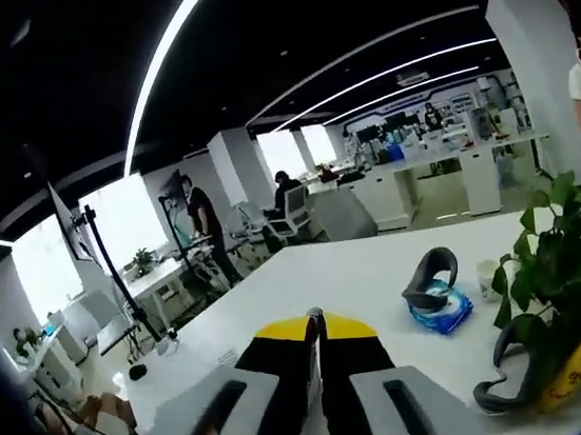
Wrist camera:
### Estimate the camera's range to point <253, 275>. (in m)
1.15m

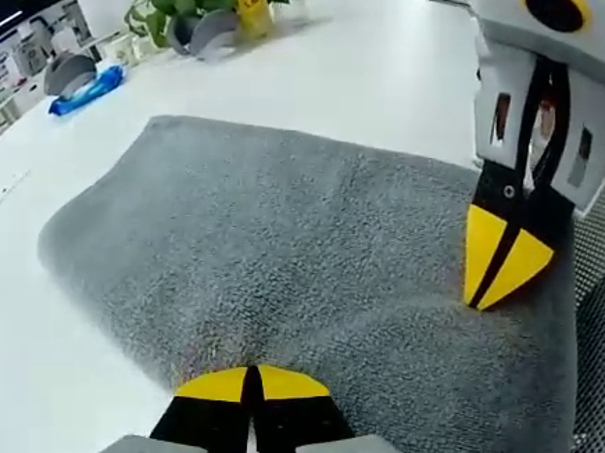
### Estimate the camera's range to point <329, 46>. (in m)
0.41m

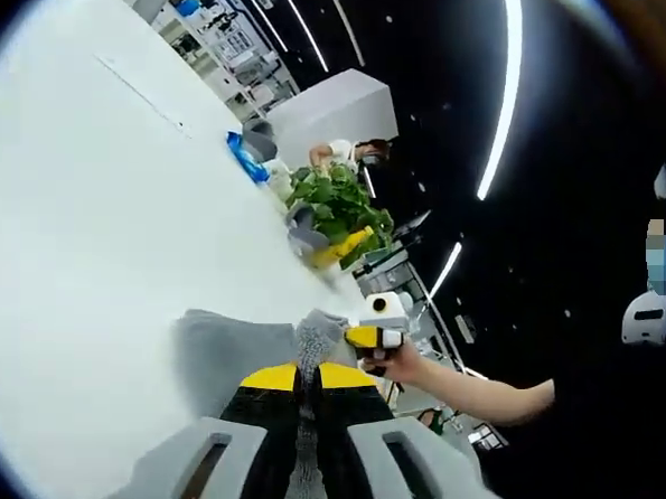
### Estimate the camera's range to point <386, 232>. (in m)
0.81m

